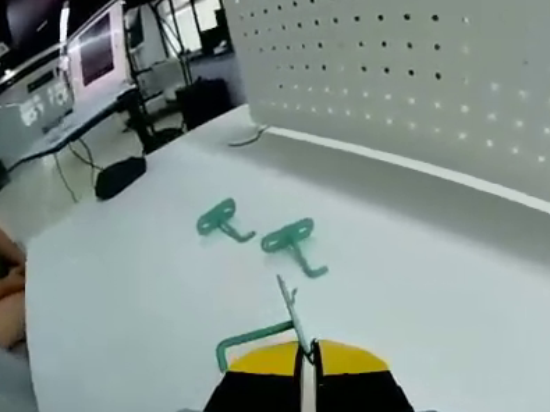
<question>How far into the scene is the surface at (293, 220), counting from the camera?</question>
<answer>Roughly 10.2 inches</answer>
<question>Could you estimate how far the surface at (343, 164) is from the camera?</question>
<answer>Roughly 12.4 inches</answer>
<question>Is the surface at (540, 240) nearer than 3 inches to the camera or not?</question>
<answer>No</answer>
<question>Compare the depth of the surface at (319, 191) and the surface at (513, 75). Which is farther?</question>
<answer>The surface at (319, 191)</answer>
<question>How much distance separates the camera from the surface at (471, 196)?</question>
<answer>Roughly 8.8 inches</answer>
